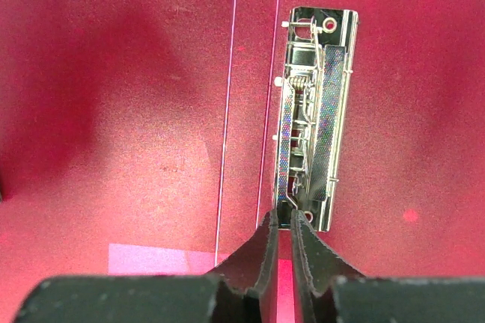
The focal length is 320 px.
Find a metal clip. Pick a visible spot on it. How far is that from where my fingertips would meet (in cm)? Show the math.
Where the fingertips would meet: pixel (286, 218), depth ~ 14.9 cm
Metal clip: pixel (313, 84), depth ~ 14.0 cm
Ahead = object depth - fingertip depth = 14.0 - 14.9 = -0.9 cm
Right of the fingertips ~ 1.2 cm
Down from the fingertips ~ -5.9 cm
Distance = sqrt(ahead**2 + right**2 + down**2) = sqrt((-0.9)**2 + 1.2**2 + (-5.9)**2) = 6.1 cm
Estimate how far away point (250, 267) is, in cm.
8.3
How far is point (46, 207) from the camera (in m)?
0.151
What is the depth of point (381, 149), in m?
0.150
